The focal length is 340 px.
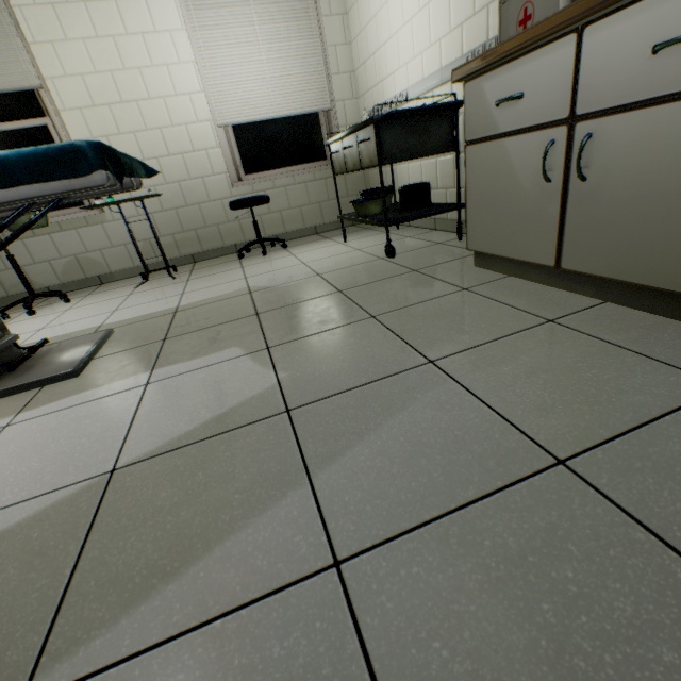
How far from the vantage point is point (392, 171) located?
3285 millimetres

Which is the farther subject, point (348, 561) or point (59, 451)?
point (59, 451)

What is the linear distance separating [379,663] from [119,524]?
631 millimetres

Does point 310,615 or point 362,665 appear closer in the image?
point 362,665

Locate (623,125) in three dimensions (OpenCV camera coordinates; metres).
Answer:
(0.88, -0.67, 1.06)

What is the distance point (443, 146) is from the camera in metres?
2.33

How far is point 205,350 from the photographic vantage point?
62.4 inches

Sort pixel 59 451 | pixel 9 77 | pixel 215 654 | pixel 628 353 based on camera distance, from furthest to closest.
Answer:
pixel 9 77 → pixel 59 451 → pixel 628 353 → pixel 215 654

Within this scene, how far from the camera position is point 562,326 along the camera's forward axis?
3.97ft

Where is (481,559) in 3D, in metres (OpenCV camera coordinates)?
(0.24, 0.37, 0.57)

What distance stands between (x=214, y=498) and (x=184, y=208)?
379cm

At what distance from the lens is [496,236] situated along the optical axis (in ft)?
5.58

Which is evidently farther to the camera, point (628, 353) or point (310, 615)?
point (628, 353)

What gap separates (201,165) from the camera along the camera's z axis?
3.69 meters

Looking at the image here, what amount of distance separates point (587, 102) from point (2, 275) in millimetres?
4906

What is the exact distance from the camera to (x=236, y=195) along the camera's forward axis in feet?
12.8

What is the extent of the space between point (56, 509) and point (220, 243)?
361 centimetres

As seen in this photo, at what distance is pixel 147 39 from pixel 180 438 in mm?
4026

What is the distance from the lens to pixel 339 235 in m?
3.89

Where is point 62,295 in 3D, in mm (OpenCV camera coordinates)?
(-2557, -416, 3129)

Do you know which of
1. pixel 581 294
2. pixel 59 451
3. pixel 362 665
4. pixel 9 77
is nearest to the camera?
pixel 362 665

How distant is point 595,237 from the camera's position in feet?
4.07

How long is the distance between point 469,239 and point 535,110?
2.21 ft
